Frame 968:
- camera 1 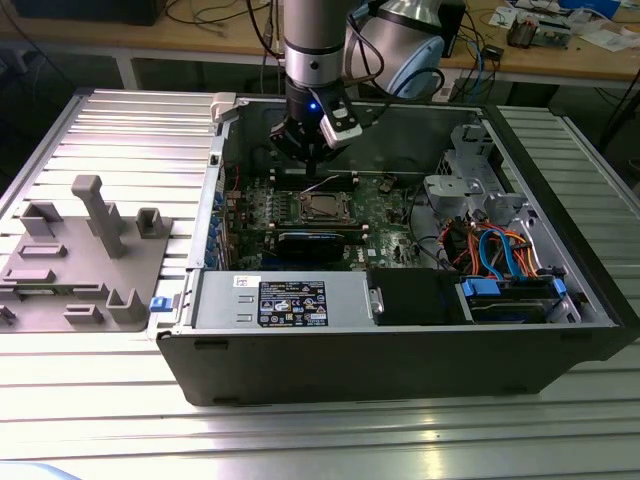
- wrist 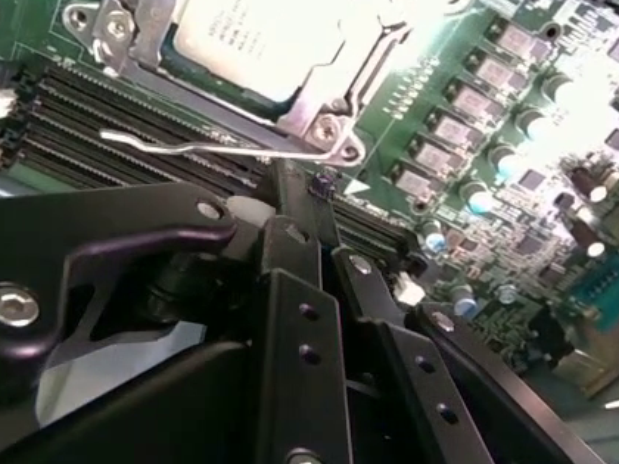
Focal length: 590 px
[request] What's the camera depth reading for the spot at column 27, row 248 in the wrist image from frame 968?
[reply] 76 mm
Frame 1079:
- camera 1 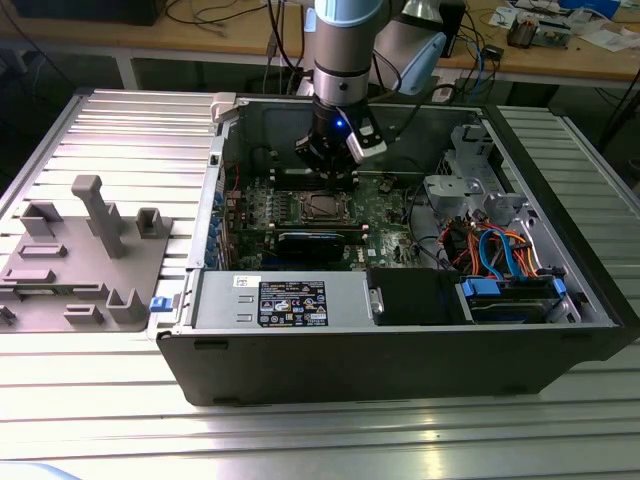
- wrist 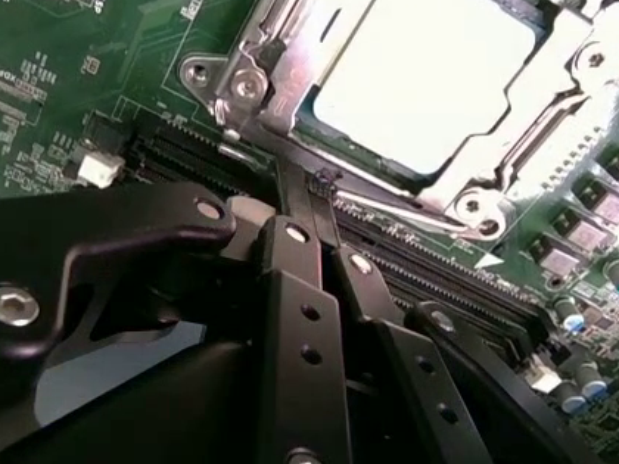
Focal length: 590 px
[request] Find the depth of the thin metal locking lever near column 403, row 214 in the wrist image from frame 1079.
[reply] 172 mm
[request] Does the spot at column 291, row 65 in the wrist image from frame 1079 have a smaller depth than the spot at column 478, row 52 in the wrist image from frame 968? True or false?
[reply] true
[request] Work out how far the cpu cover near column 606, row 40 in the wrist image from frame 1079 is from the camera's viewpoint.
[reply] 145 mm
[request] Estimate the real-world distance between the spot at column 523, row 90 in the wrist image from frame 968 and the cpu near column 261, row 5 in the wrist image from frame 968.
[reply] 85 mm
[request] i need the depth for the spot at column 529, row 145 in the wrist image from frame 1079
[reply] 160 mm
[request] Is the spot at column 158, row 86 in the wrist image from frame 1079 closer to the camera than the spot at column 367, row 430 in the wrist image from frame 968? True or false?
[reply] false
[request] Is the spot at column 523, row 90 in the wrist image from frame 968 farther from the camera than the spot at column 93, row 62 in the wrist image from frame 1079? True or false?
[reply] true
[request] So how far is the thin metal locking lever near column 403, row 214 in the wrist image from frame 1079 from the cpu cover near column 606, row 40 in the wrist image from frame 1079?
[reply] 65 mm
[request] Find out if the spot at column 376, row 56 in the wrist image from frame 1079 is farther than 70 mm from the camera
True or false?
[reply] true
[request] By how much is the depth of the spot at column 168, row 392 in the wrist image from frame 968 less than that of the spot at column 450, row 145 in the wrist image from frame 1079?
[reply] 81 mm
